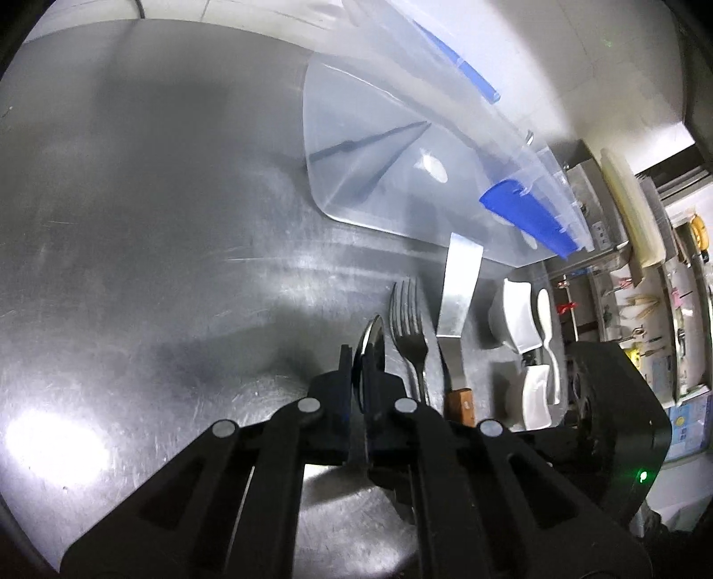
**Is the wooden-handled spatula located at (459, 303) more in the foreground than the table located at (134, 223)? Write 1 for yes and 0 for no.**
0

